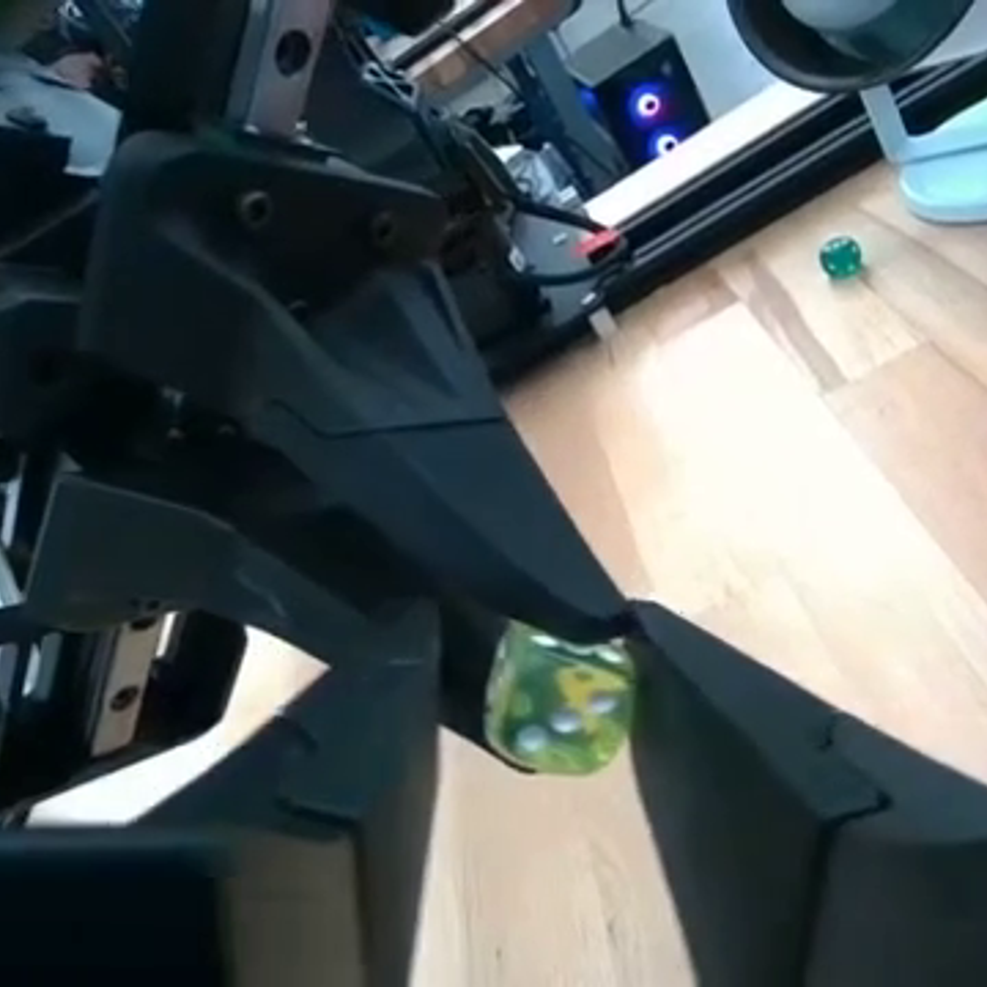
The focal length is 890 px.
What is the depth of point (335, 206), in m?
0.123
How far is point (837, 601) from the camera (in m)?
0.292
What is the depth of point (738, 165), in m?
0.523
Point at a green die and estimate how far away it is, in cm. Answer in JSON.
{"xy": [560, 697], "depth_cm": 9.6}
